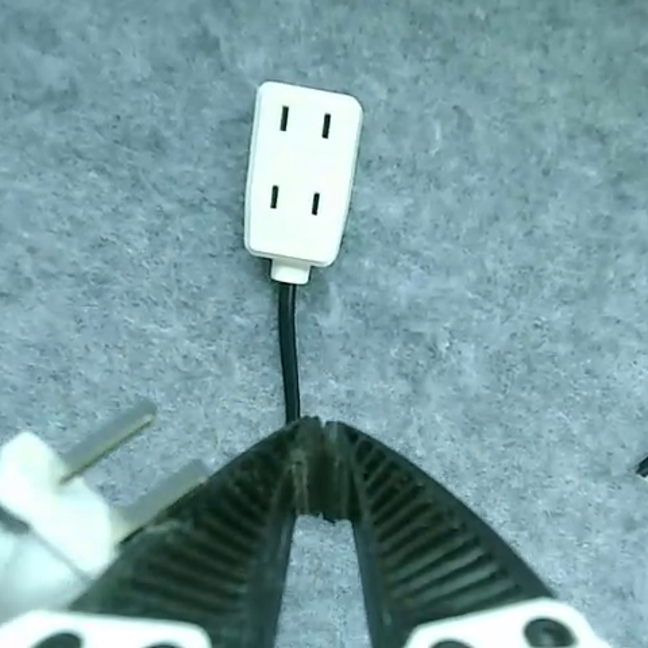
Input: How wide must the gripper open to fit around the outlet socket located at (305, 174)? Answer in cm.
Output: roughly 3cm
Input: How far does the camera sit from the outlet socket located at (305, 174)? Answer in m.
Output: roughly 0.18m
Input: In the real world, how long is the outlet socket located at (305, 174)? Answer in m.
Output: roughly 0.06m
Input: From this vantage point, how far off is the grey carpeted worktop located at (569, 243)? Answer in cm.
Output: roughly 20cm
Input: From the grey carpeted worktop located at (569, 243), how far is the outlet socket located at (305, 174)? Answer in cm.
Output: roughly 9cm
